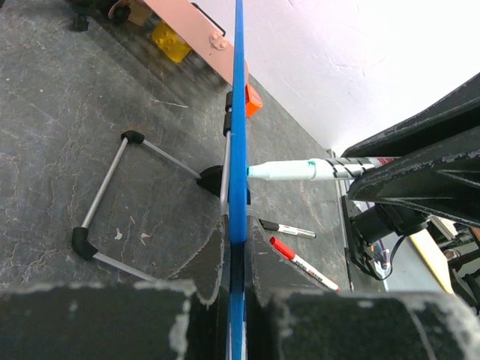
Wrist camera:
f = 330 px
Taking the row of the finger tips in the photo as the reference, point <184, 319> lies below it.
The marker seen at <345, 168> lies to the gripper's right.
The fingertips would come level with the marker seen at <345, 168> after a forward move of 1.5 cm.
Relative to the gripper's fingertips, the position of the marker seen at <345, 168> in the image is higher.
